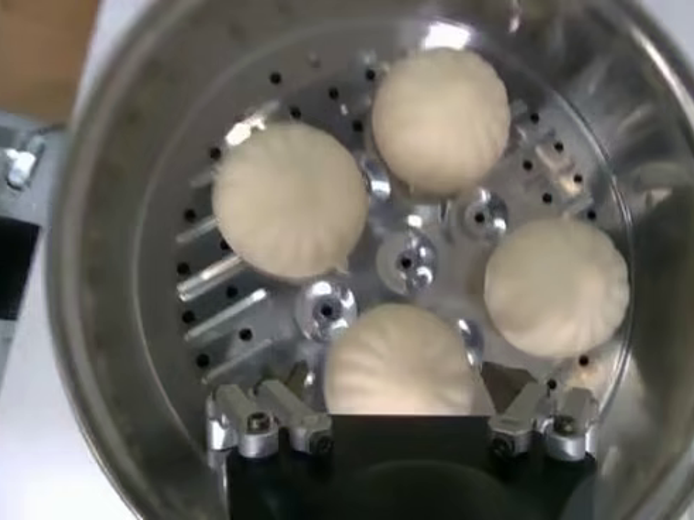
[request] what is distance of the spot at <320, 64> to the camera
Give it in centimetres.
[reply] Estimated at 26.4cm.
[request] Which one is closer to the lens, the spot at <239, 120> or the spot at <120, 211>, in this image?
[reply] Closer: the spot at <120, 211>
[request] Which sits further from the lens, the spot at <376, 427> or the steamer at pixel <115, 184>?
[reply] I'd go with the steamer at pixel <115, 184>.
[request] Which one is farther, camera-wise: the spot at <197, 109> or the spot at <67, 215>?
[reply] The spot at <197, 109>, it's more distant.
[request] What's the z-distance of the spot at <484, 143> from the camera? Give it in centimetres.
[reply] About 22.7cm from the camera.
